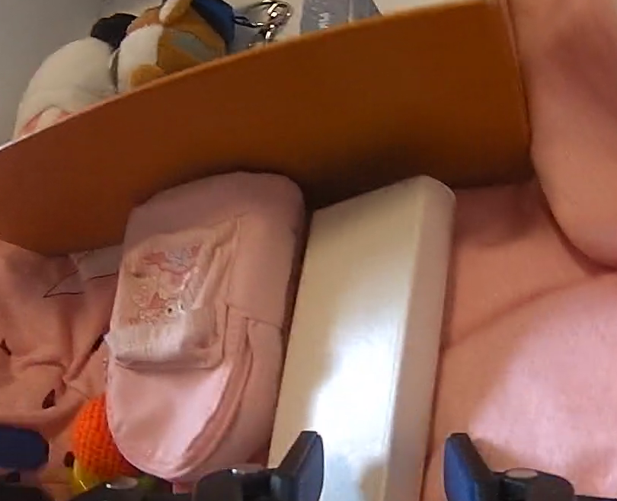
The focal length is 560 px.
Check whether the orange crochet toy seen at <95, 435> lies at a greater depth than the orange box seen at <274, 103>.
Yep.

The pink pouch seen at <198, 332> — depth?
The pink pouch seen at <198, 332> sits about 20.1 centimetres away.

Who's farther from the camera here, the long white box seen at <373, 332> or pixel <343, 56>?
The long white box seen at <373, 332>.

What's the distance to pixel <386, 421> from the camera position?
Around 16.6 centimetres.

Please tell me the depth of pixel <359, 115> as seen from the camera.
About 18.6 centimetres from the camera.

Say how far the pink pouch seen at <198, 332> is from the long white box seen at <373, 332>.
My estimate is 6.3 centimetres.

